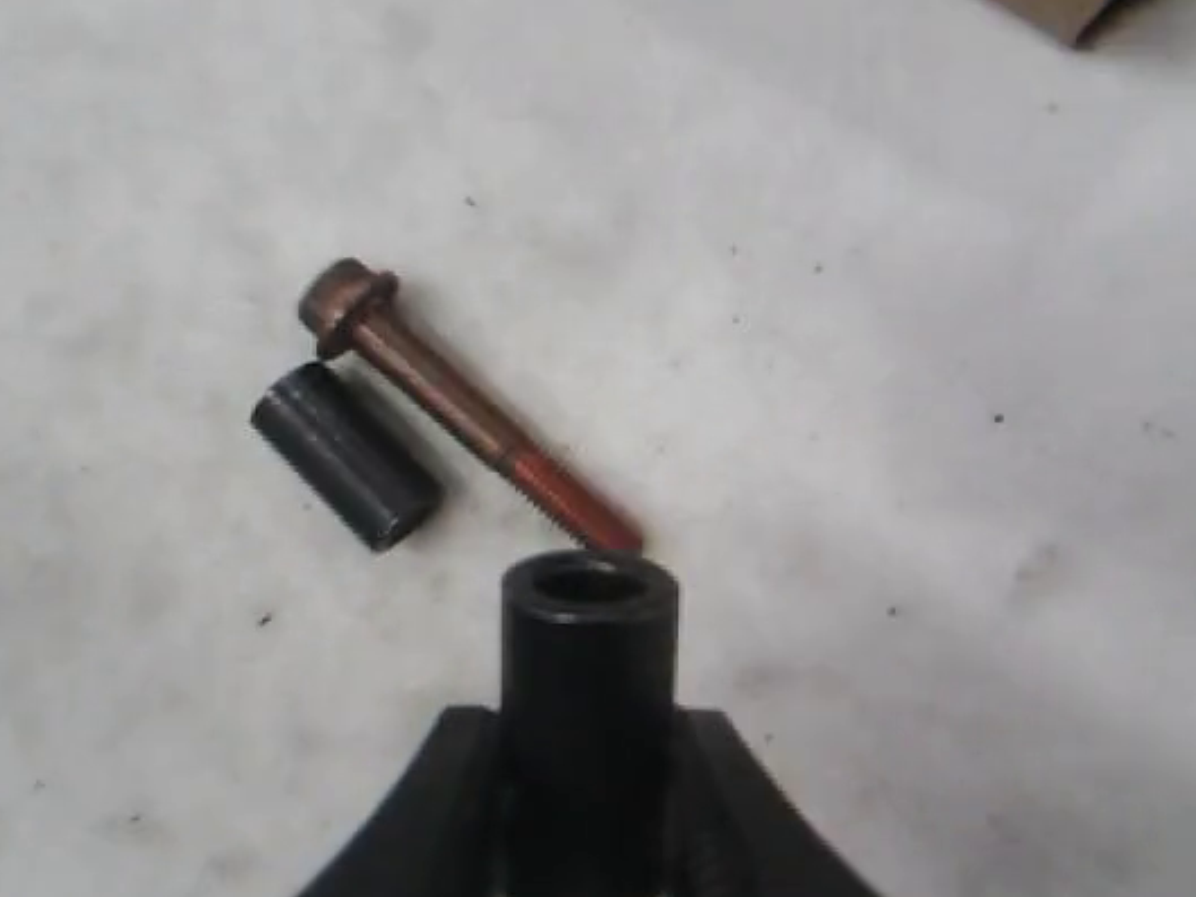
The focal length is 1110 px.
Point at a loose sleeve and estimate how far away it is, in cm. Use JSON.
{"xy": [344, 457], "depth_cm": 18.7}
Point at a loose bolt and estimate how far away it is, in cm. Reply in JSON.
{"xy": [464, 430], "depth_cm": 18.7}
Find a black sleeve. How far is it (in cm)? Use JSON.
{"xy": [588, 712], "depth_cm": 10.5}
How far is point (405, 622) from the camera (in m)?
0.202
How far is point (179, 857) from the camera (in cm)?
21.4
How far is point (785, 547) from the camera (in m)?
0.188
